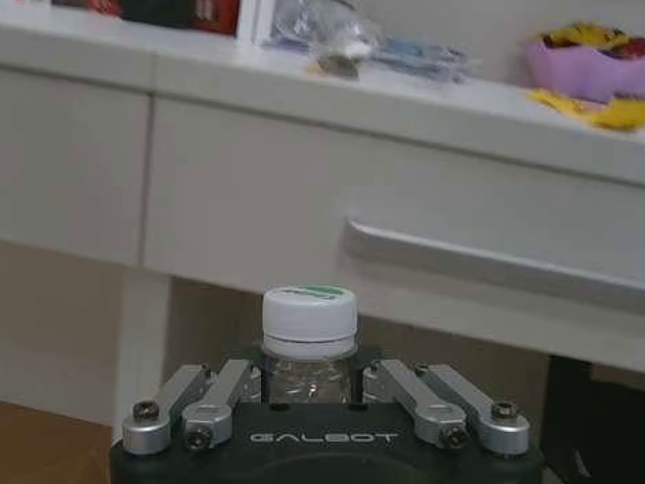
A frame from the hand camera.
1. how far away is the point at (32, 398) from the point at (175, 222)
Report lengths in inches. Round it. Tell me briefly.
The straight-line distance between the point at (175, 222) and the point at (32, 398) is 35 in.
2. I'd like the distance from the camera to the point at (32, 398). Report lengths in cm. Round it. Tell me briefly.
The distance between the lens and the point at (32, 398) is 104 cm.
